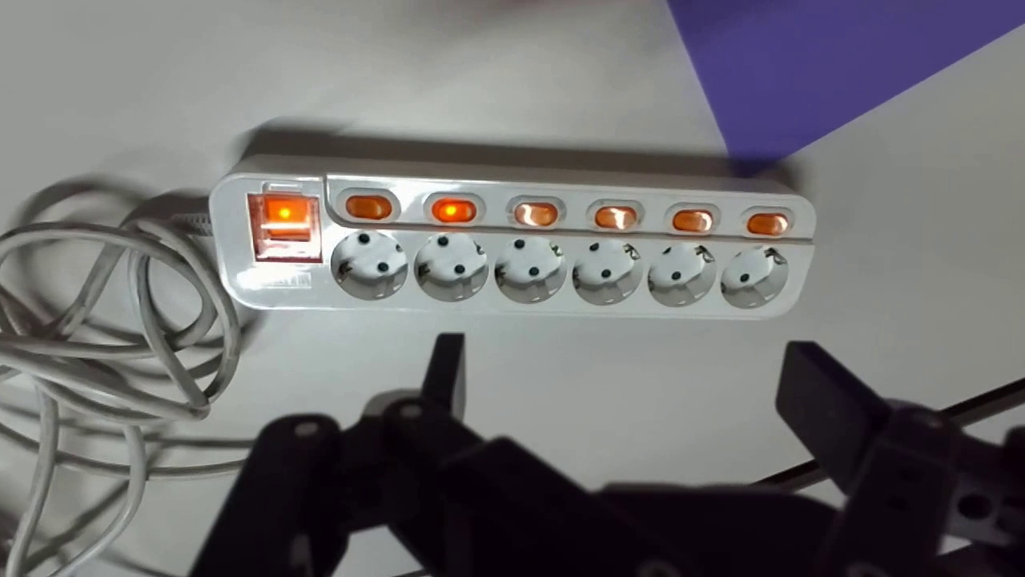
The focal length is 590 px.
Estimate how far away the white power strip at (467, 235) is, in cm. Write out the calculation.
Physical span ≈ 31.2 cm
Opposite edges: (213, 230), (812, 244)
Apparent span = √((812 - 213)² + (244 - 230)²) = 599 px
Distance = focal length × physical span / apparent span = 590 × 31.2 / 599 = 30.7 cm
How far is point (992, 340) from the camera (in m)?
0.417
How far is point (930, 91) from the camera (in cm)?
33.1
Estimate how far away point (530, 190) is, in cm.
29.8
